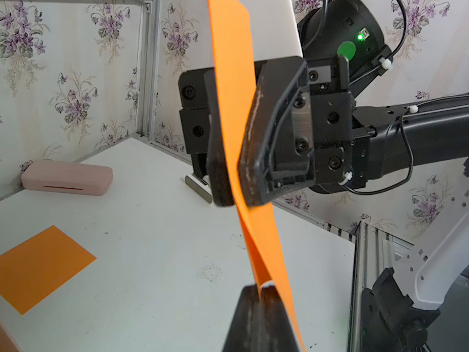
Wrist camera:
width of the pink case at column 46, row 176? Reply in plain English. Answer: I'd say 6.7 centimetres.
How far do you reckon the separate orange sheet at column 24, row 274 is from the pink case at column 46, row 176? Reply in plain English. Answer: Around 21.4 centimetres.
